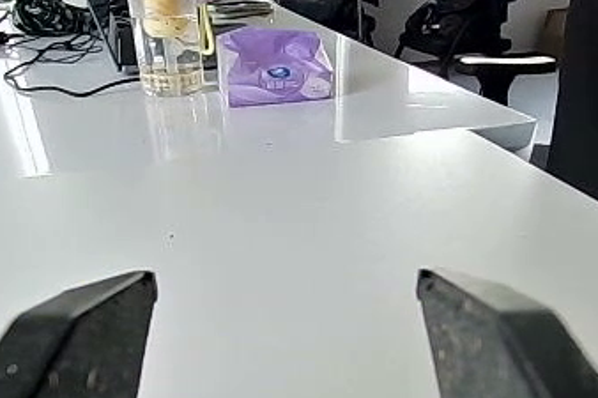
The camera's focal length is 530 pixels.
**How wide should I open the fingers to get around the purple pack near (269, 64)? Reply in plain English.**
A gripper closing on the purple pack near (269, 64) needs an opening of about 8.3 cm.

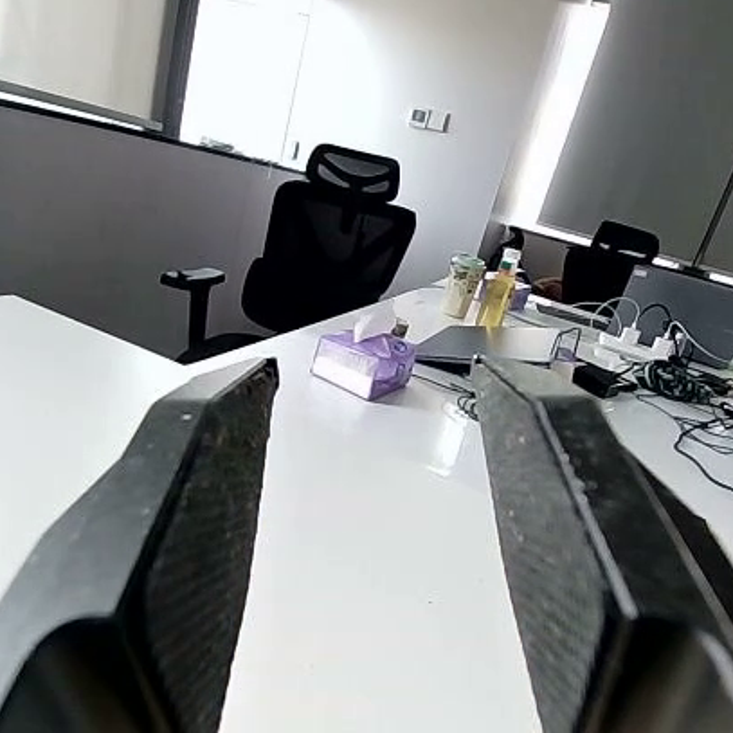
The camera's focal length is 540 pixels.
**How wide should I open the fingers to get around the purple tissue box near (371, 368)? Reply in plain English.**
A gripper closing on the purple tissue box near (371, 368) needs an opening of about 7.8 cm.

